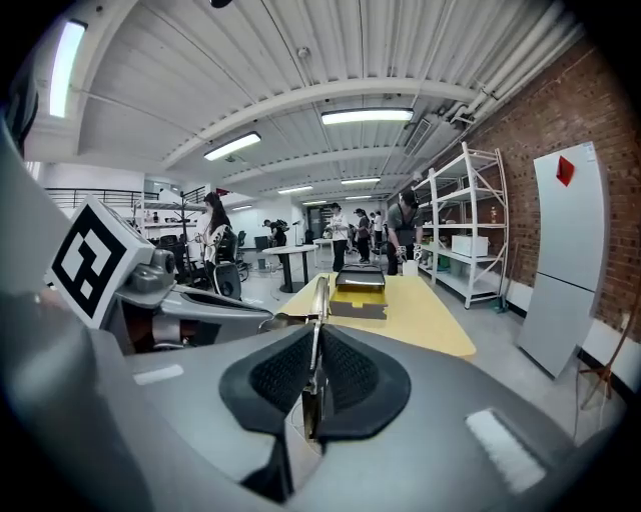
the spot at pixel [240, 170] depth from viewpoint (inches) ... 334.6
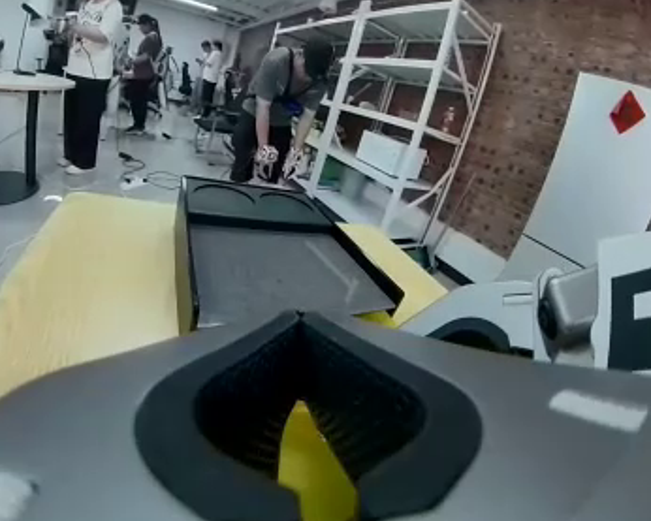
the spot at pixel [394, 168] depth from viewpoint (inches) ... 178.5
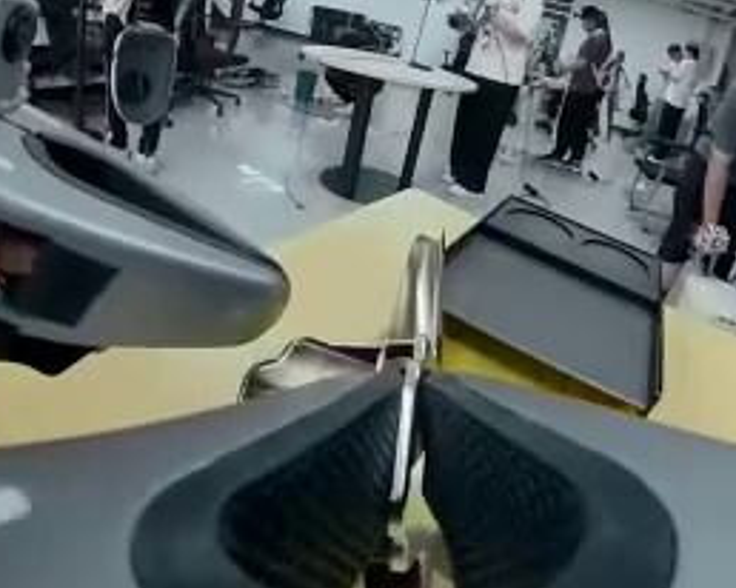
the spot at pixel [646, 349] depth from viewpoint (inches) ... 30.2
